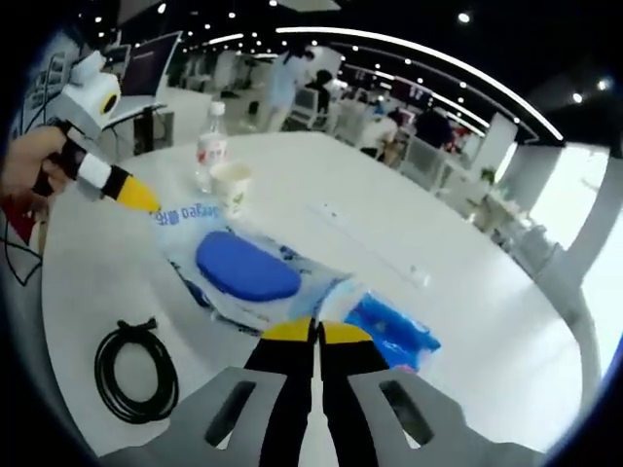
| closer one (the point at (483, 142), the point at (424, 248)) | The point at (424, 248). |
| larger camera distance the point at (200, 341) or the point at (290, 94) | The point at (290, 94). |
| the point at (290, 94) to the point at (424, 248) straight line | 95.5 inches. |
